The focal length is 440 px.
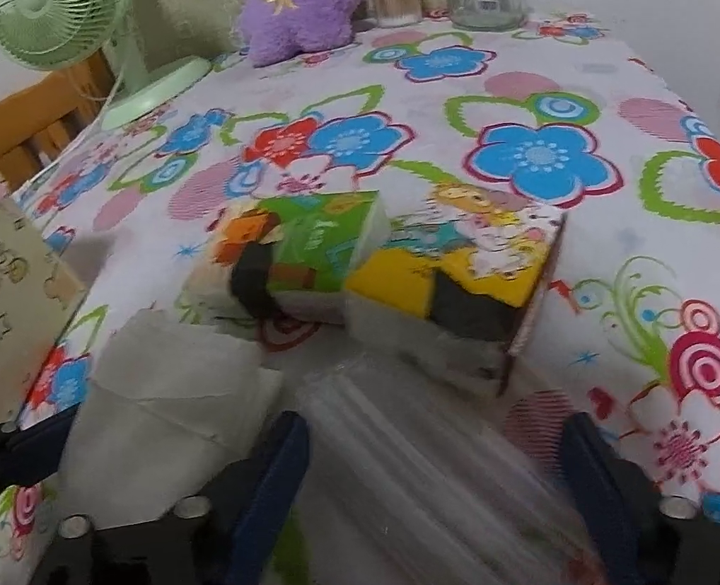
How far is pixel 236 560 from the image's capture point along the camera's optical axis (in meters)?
0.067

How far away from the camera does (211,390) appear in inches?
5.04

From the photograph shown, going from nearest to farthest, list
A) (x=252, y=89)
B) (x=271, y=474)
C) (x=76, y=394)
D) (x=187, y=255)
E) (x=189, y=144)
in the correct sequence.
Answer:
(x=271, y=474)
(x=76, y=394)
(x=187, y=255)
(x=189, y=144)
(x=252, y=89)

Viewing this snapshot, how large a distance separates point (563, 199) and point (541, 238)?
0.064 m

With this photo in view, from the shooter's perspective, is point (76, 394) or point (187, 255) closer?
point (76, 394)

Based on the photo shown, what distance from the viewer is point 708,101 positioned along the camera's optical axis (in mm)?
470

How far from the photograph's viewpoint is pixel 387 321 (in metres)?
0.125

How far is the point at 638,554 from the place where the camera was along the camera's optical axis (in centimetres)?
5.4

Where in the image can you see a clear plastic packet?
[453,504]

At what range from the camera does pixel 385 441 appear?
0.127 m

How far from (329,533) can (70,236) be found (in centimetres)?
30.8

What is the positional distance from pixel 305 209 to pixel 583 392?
12.2 centimetres

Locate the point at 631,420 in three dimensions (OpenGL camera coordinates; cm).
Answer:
(8.0, -3.9, -10.8)

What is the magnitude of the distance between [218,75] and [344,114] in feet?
0.965

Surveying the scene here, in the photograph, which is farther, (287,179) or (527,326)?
(287,179)

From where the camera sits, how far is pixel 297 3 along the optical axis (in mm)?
388

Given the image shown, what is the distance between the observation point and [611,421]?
0.111 meters

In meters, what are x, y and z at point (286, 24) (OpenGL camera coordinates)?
(-0.090, 0.285, -0.400)
